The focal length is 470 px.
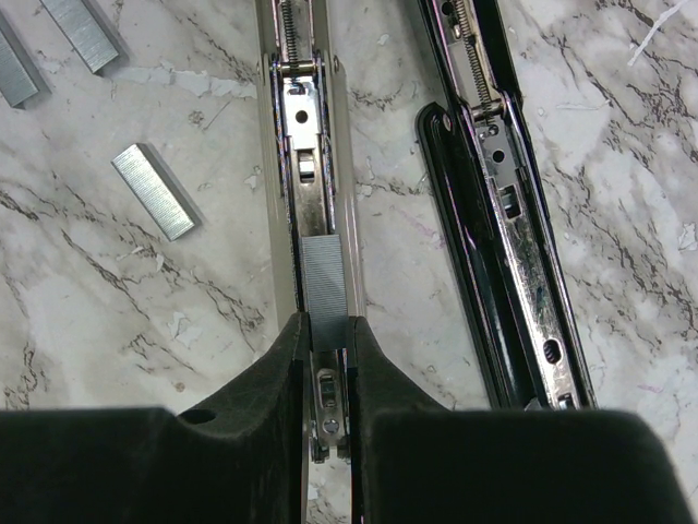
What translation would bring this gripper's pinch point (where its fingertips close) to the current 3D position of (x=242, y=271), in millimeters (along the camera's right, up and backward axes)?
(-38, 16, -40)

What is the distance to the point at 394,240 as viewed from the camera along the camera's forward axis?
0.187m

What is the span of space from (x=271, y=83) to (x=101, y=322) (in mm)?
119

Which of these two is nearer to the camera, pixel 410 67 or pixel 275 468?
pixel 275 468

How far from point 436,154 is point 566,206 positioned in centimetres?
5.8

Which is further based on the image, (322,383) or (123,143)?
(123,143)

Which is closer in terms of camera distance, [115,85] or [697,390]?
[115,85]

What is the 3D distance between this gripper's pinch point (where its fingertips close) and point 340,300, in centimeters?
0.8

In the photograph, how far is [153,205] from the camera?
0.180 m

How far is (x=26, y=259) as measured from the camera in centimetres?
18.8

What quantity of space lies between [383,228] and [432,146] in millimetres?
36

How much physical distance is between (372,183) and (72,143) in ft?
0.378

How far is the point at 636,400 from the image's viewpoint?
0.202m

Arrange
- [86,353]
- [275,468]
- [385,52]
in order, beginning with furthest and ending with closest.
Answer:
[86,353], [385,52], [275,468]

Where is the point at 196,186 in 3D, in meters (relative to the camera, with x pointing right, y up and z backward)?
(-0.059, 0.029, -0.183)

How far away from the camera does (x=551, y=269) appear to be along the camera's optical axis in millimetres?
161

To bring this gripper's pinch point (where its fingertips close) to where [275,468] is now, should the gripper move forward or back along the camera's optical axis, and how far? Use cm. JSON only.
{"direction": "back", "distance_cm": 8.4}

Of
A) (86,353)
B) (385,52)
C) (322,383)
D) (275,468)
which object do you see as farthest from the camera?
(86,353)

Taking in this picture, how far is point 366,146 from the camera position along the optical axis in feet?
0.590

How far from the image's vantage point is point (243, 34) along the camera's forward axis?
0.172 m

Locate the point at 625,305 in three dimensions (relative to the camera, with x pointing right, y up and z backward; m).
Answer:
(0.114, -0.018, -0.193)

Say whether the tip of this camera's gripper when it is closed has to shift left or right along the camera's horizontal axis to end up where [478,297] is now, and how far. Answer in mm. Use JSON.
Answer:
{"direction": "right", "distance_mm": 53}

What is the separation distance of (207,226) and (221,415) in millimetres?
124

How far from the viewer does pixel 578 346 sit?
0.562 ft

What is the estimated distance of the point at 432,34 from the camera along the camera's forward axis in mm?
151

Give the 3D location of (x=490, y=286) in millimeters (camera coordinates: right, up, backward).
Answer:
(51, -9, -169)

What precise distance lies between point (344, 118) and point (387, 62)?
2.6 cm
